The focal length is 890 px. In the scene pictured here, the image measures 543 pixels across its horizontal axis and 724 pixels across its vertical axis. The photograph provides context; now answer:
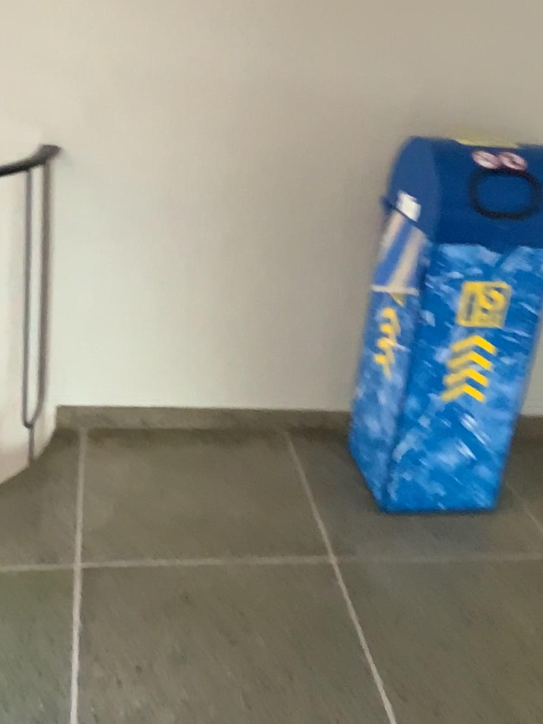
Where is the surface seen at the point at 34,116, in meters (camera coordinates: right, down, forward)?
(-0.67, -0.70, 2.48)

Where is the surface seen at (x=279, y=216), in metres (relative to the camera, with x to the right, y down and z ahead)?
(0.03, -0.45, 2.74)

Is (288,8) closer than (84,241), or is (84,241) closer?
(288,8)

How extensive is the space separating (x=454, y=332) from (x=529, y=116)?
2.60 ft

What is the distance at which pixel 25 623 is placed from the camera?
2110 mm

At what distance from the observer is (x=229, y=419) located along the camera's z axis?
3000 mm

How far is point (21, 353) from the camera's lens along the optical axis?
9.13 ft

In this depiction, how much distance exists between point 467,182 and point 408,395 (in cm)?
61

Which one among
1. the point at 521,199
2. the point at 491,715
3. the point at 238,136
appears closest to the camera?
the point at 491,715

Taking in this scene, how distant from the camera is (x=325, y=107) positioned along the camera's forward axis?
2.62 metres

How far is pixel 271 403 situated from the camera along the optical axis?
9.87ft

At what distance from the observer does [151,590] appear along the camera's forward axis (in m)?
2.26

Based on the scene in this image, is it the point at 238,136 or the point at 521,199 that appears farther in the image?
the point at 238,136

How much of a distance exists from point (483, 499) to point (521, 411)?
2.08ft

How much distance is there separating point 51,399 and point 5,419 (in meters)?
0.17

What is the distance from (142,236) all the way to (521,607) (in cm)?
149

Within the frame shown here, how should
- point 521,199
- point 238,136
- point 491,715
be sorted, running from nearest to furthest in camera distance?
1. point 491,715
2. point 521,199
3. point 238,136

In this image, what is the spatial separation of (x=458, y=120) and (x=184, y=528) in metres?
1.47

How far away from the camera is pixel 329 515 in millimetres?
2642

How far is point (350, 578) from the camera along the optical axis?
94.4 inches

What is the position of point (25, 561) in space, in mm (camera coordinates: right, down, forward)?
(-622, 503, 2295)

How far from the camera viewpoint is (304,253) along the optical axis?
281cm
